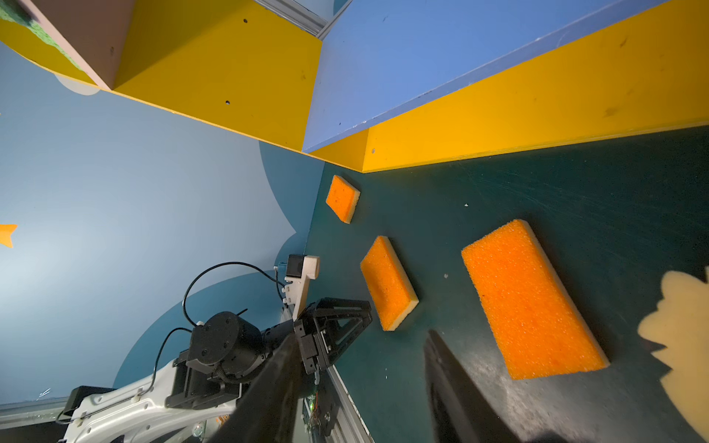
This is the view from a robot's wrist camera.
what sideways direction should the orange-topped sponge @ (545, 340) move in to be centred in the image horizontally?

left

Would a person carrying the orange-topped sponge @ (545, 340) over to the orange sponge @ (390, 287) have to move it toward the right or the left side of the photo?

left

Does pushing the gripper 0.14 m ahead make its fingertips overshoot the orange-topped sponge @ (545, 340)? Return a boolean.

true

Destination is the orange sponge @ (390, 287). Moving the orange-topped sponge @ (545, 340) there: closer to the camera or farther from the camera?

farther

